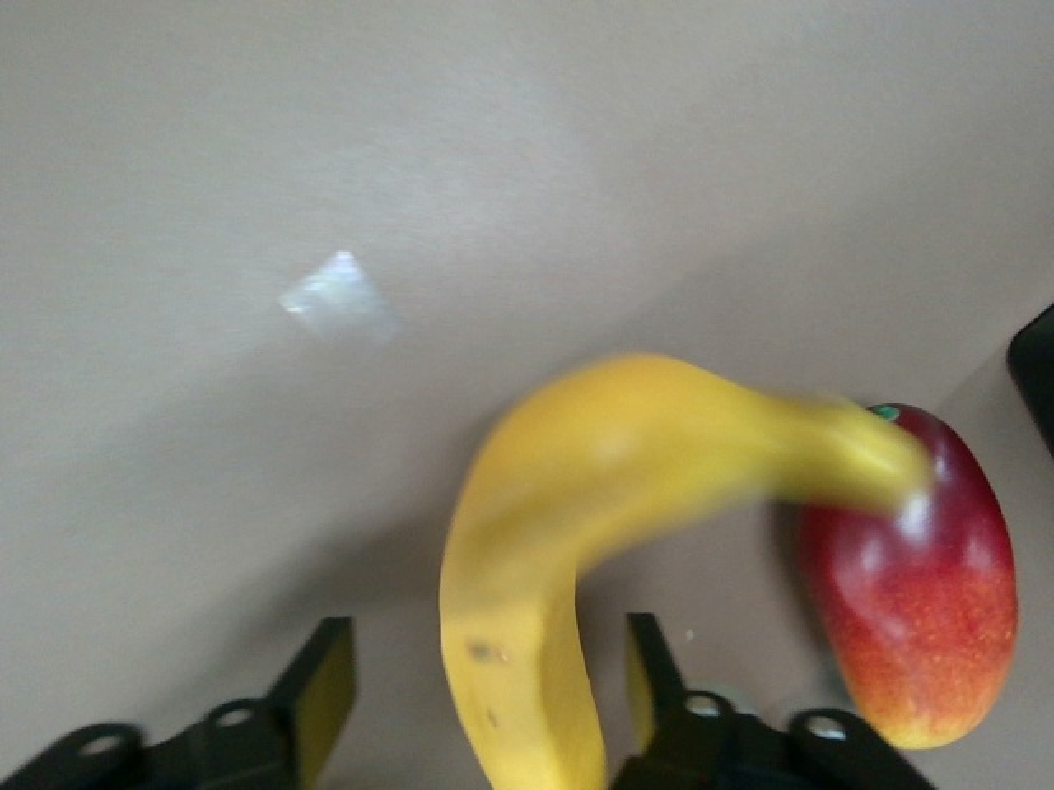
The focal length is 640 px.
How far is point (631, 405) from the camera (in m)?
0.16
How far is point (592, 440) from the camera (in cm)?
15.2
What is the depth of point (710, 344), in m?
0.22
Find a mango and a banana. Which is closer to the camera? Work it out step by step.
Mango: at (914, 601), depth ≈ 19.0 cm
Banana: at (544, 545), depth ≈ 15.0 cm
Comparison: 15.0 < 19.0
Answer: banana
